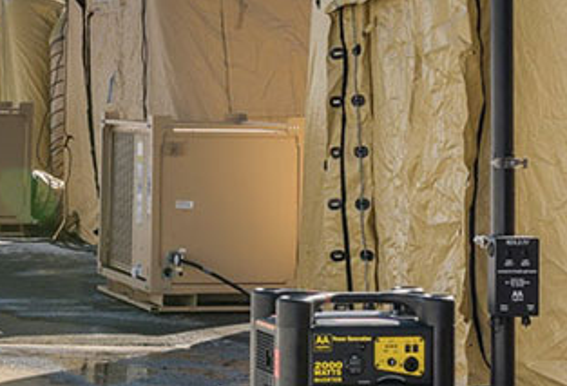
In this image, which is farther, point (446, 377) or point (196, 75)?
point (196, 75)

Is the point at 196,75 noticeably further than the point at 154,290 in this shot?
Yes

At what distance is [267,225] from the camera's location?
14.3 metres

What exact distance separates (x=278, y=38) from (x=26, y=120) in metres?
5.62

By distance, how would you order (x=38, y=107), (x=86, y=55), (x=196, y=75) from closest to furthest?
(x=196, y=75)
(x=86, y=55)
(x=38, y=107)

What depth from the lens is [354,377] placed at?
5.40 m

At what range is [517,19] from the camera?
1028 centimetres

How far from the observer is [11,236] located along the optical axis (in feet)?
72.6

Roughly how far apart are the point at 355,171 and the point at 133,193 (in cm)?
328

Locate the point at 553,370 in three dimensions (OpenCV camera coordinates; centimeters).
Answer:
(155, 102, 963)

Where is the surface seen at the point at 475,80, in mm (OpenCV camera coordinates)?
(1183, -693, 10377)

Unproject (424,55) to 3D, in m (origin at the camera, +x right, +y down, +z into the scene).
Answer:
(0.91, -0.89, 10.90)

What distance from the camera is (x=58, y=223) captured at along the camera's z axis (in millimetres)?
22453

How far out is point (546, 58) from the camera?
9.97m

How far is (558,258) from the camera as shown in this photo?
31.8ft

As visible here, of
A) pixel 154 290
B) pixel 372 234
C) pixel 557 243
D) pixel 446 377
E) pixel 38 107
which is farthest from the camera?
pixel 38 107

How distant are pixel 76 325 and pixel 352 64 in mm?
3166

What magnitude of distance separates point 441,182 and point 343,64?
5.87ft

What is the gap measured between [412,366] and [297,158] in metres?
8.85

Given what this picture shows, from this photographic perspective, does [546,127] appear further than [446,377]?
Yes

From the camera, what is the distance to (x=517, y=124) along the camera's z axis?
10.1m

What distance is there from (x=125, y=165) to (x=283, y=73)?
287 cm

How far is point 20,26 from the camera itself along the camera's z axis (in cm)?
2483
